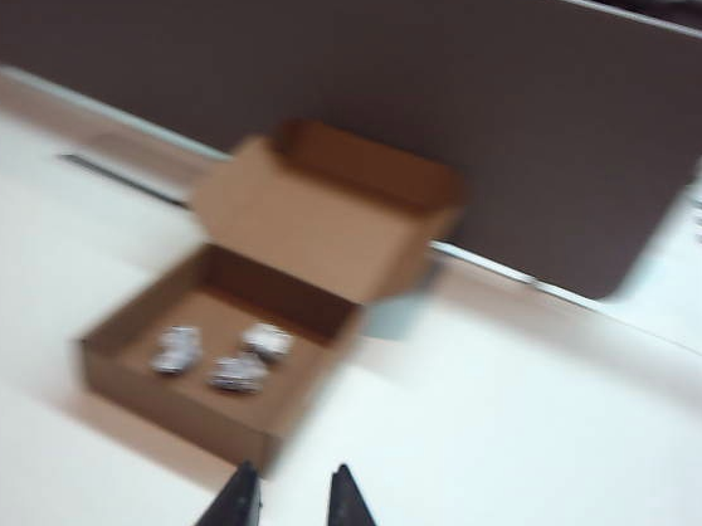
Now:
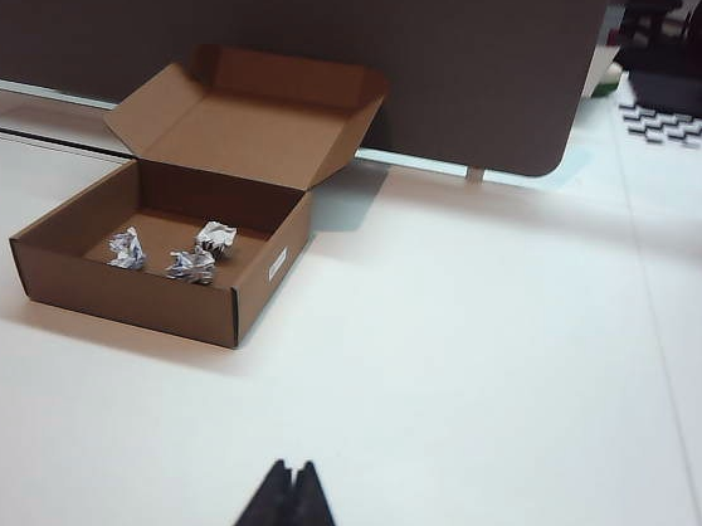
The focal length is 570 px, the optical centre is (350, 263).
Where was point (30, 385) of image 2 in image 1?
[77, 493]
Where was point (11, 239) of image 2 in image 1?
[79, 340]
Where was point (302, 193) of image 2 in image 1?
[361, 306]
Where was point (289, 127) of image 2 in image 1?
[356, 222]
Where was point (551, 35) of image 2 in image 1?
[640, 177]
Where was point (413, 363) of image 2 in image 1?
out of view
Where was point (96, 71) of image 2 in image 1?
[180, 113]
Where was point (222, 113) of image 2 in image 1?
[293, 194]
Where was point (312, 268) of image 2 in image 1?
[353, 382]
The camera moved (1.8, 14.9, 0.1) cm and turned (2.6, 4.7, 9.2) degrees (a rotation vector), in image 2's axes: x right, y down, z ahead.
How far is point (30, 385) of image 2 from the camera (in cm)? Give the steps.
Match in image 1: (77, 493)
Lens distortion: small
With the camera's turn undone = (77, 493) rotated by (-2.6, -4.7, -9.2) degrees = (56, 582)
Parallax in y = 582 − 385 = 197 px
Pixels from centre = 582 − 263 = 319 px
Depth = (focal length × move down − pixels from centre × move ahead) / parallax = (570 × 14.9 − 319 × 0.1) / 197 = (8493 − 31.9) / 197 = 8461.1 / 197 = 42.9 cm
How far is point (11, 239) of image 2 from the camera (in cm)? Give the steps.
Match in image 1: (79, 340)
Lens distortion: small
With the camera's turn undone = (79, 340) rotated by (-2.6, -4.7, -9.2) degrees = (36, 419)
Parallax in y = 419 − 239 = 180 px
Pixels from centre = 419 − 263 = 156 px
Depth = (focal length × move down − pixels from centre × move ahead) / parallax = (570 × 14.9 − 156 × 0.1) / 180 = (8493 − 15.6) / 180 = 8477.4 / 180 = 47.1 cm
